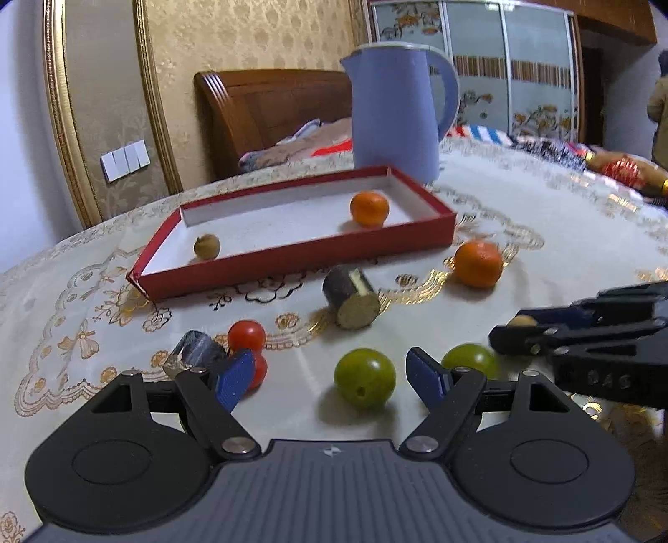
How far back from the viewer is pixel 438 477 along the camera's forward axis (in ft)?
0.162

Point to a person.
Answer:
(660, 109)

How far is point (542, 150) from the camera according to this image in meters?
1.076

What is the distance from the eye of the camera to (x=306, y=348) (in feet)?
0.704

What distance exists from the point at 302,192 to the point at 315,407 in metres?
0.333

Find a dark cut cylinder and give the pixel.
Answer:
(353, 299)

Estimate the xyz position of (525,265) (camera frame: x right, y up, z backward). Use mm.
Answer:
(187, 12, -259)

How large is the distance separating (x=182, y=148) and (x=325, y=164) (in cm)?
75.3

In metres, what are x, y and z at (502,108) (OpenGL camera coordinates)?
(1.935, 1.926, -2.777)

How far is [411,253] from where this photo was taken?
0.300 metres

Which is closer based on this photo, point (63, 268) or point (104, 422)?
point (104, 422)

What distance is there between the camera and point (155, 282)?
261mm

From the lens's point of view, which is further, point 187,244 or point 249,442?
point 187,244

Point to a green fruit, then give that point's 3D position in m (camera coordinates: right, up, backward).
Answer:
(364, 378), at (0.018, -0.053, -0.159)

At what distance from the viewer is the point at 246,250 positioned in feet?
1.121

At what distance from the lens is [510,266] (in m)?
0.263

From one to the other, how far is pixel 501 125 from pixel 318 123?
2.518 meters

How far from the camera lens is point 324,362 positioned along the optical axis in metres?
0.203

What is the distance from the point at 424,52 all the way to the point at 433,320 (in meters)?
0.441

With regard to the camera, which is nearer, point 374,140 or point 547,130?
point 374,140
